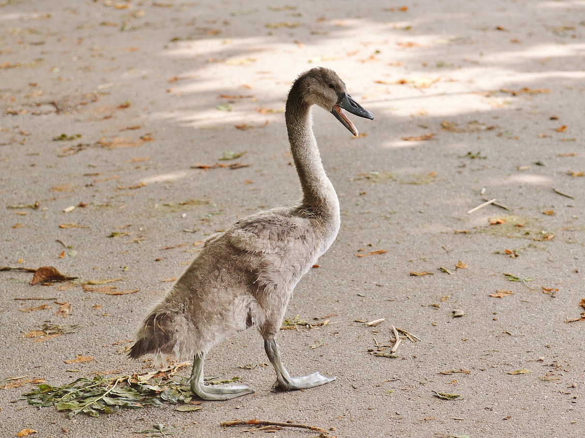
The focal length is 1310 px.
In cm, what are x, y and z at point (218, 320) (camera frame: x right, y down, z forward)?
(-41, 56, 718)

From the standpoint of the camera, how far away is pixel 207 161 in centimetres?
1499

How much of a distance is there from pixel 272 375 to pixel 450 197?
5.07 m

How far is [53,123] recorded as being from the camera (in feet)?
57.9

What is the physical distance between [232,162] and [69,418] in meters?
7.88

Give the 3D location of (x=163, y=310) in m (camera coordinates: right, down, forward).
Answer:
(-0.70, 0.50, 7.06)

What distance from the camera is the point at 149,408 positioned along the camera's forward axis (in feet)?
24.2

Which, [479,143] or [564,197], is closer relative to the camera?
[564,197]

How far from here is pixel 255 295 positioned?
7.41m

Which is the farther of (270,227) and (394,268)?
(394,268)

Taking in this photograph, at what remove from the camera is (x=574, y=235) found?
11.1 meters

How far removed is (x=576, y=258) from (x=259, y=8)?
712 inches

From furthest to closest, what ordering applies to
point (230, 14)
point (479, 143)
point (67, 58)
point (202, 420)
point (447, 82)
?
point (230, 14) > point (67, 58) > point (447, 82) > point (479, 143) > point (202, 420)

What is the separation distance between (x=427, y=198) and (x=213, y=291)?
589 cm

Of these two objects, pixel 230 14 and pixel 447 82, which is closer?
pixel 447 82

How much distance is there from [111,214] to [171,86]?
736 cm

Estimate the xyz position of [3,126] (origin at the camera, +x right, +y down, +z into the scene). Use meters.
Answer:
(-3.91, -1.26, 17.64)

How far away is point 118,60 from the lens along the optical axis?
73.4 feet

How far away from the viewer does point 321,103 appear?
8.26m

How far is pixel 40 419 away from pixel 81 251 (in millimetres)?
4292

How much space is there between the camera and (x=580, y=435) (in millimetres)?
6571

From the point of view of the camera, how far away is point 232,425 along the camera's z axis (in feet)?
23.0

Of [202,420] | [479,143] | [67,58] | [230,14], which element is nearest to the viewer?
[202,420]
